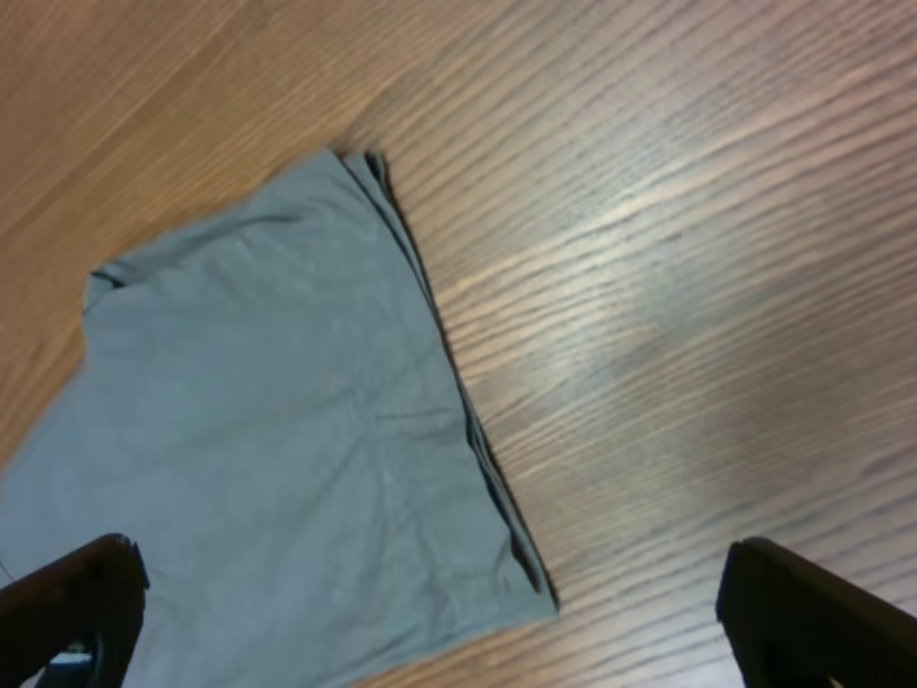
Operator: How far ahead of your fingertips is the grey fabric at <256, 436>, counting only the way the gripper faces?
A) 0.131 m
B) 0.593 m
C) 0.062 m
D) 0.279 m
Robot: D
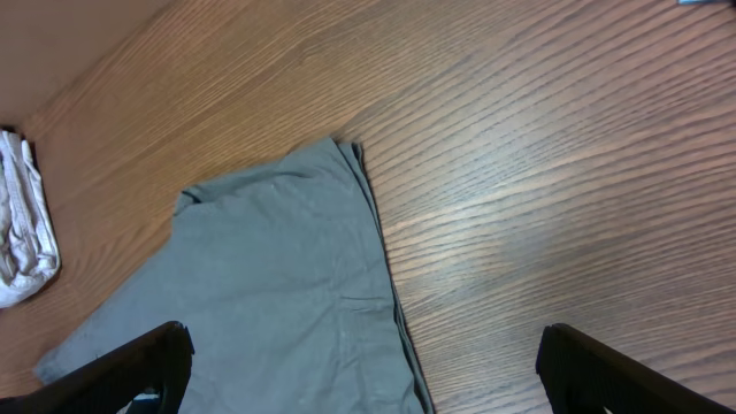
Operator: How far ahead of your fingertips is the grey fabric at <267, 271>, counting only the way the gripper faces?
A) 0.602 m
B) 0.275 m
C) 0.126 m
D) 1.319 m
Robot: B
